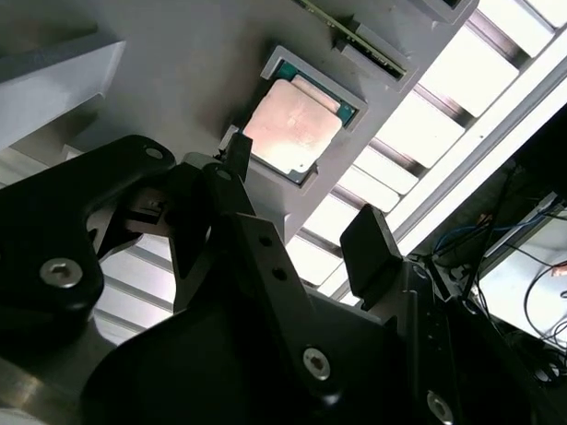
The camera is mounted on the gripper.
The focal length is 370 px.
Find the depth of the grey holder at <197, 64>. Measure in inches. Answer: That's 7.6 in.
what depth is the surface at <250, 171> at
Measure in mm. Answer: The surface at <250, 171> sits about 226 mm away.
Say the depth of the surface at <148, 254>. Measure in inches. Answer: Around 10.6 in.
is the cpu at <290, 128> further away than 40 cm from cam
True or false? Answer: False
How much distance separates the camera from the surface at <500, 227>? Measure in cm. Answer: Approximately 105.1 cm.
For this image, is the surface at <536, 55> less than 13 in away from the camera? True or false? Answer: True
